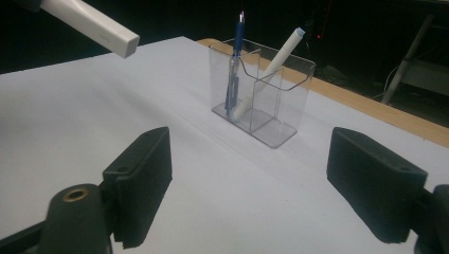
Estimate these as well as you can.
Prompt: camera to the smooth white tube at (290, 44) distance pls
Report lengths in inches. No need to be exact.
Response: Around 11in.

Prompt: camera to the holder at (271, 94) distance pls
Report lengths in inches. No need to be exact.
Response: Around 10in.

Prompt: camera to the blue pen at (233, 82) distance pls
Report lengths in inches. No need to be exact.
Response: Around 12in.

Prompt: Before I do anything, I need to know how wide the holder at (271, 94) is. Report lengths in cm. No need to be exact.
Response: Around 13cm.

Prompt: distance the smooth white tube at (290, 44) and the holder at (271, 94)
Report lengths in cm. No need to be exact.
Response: Around 7cm.

